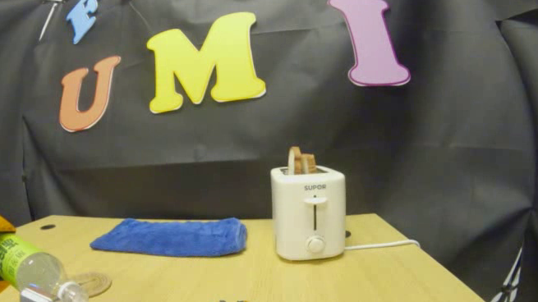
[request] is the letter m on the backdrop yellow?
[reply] yes, the m is yellow.
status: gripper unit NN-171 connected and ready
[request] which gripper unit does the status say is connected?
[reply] the connected gripper unit is NN-171.
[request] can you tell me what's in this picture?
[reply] a white toaster with bread sticking out sits on a light wooden table beside a folded blue cloth and a clear bottle with a green label, with big colorful letters on a black backdrop behind.
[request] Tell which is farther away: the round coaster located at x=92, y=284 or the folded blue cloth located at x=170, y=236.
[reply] The folded blue cloth.
